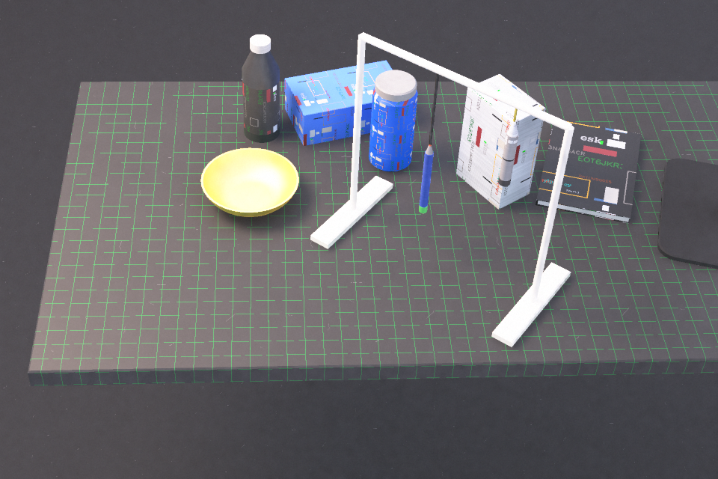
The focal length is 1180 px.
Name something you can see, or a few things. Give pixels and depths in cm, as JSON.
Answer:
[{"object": "marker", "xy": [508, 156], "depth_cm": 142.8}, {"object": "jar", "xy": [393, 120], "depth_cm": 167.5}]

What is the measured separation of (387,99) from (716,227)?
1.649 ft

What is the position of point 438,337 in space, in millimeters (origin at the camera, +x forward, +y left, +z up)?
(1520, -103, -126)

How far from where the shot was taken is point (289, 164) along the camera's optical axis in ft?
5.579

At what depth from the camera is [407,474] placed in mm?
2220

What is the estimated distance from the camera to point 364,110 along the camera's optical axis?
177.6 cm

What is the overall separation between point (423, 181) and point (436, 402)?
35.35 inches

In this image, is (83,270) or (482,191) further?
(482,191)

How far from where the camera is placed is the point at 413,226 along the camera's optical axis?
166.8 cm

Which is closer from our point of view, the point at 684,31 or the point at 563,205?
the point at 563,205

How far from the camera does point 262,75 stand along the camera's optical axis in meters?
1.702

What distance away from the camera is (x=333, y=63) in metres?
3.150

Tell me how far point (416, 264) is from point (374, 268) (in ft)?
0.191

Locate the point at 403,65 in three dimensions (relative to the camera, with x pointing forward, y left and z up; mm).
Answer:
(3156, -119, 466)

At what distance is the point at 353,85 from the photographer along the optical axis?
1799 millimetres

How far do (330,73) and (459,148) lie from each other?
24.9cm

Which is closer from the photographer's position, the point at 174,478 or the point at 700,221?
the point at 700,221

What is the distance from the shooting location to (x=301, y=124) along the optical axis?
5.793 ft
